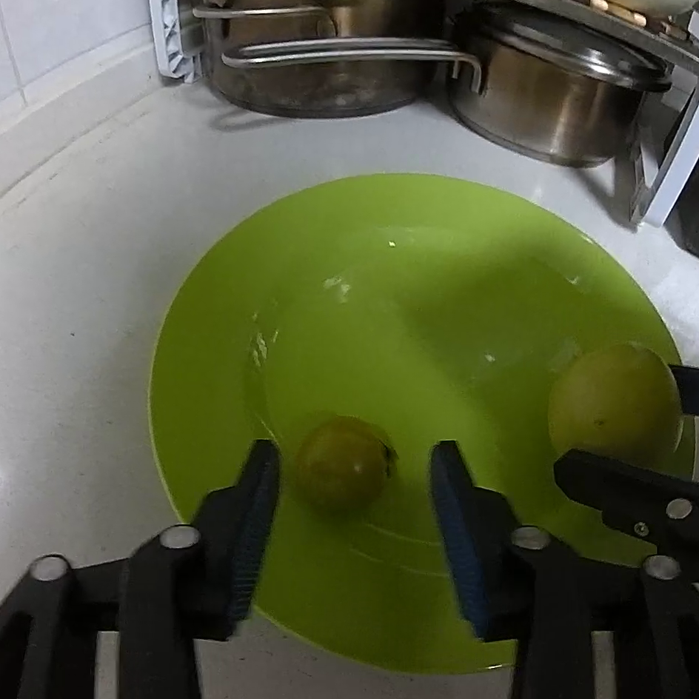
Locate a small green fruit and estimate the distance from the camera (centimeters). If it isn't there, say "absent".
=> (342, 462), 12.7 cm
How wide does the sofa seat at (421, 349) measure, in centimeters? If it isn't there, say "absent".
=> absent
Locate a green plate and estimate the distance from the camera (centimeters). If it isn't there, say "absent".
=> (360, 249), 21.0 cm
